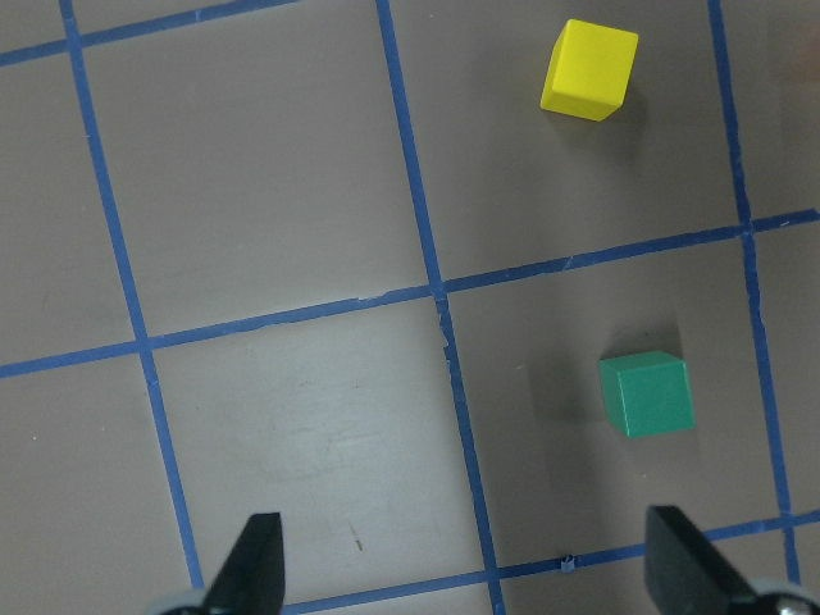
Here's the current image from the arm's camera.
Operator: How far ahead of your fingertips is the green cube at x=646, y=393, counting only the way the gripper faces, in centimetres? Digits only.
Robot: 26.1
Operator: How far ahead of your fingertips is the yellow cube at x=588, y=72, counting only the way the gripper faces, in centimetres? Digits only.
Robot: 26.3
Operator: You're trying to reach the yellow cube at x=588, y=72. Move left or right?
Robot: right
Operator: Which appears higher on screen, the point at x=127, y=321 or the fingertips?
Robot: the point at x=127, y=321
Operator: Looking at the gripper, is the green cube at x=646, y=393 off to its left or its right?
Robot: right
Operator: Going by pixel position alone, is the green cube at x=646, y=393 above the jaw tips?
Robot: yes
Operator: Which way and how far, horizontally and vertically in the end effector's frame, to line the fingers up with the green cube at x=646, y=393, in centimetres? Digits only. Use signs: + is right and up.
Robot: 15.1, -3.2
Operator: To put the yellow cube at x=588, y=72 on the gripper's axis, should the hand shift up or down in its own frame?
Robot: up
